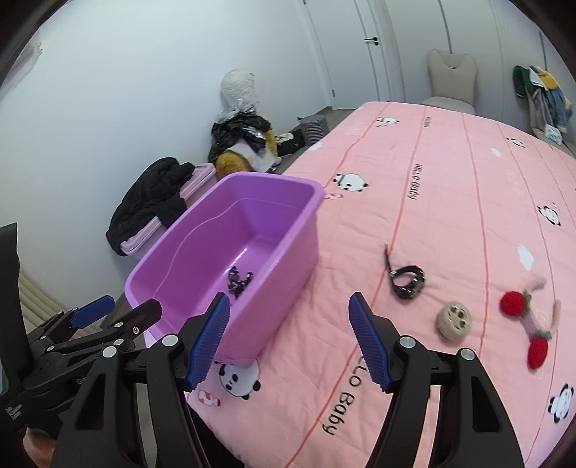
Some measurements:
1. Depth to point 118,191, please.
~44.6 inches
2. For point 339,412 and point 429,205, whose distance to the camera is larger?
point 429,205
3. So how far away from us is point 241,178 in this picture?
~18.8 inches
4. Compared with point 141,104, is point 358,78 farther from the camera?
yes
